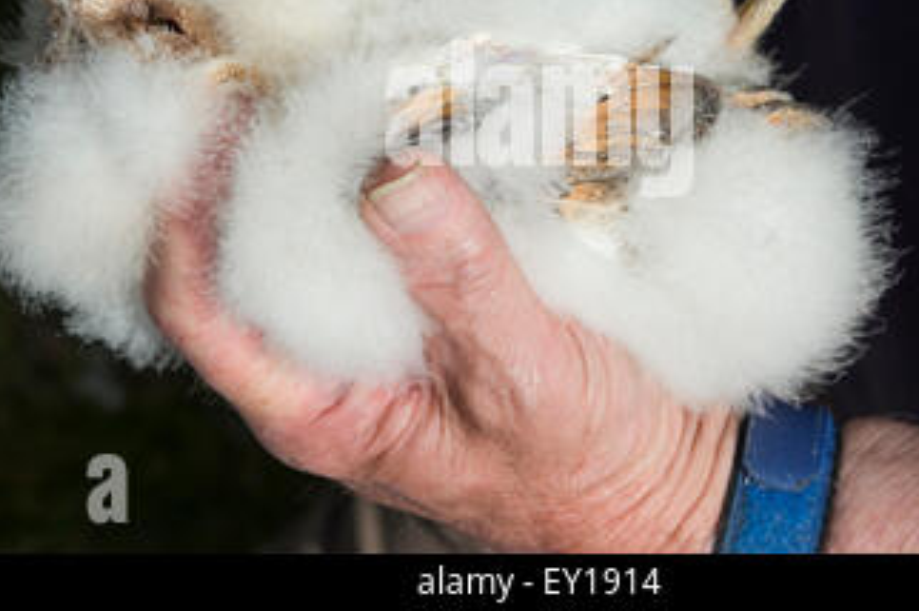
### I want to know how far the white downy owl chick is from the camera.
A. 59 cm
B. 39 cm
A

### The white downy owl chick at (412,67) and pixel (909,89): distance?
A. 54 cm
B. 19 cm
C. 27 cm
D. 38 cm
C

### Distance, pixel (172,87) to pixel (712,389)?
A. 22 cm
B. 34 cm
A

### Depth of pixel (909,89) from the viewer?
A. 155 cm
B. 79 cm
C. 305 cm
B

